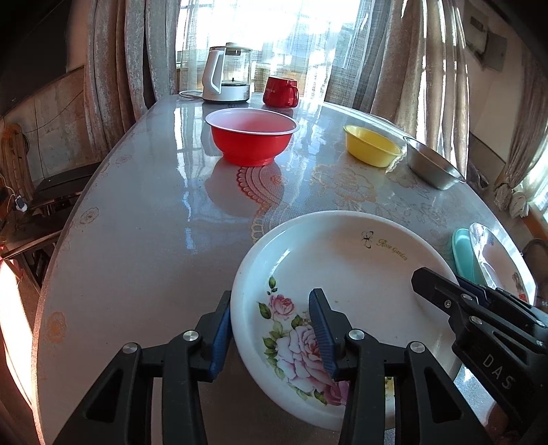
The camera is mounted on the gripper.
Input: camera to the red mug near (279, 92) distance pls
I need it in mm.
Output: 435 millimeters
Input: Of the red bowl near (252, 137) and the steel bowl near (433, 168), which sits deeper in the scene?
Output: the steel bowl
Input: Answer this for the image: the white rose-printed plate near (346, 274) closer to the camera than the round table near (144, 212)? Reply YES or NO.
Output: YES
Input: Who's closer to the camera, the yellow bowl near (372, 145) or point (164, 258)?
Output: point (164, 258)
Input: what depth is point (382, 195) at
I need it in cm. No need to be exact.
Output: 25 centimeters
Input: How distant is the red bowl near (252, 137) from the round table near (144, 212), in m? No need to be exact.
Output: 0.13 meters
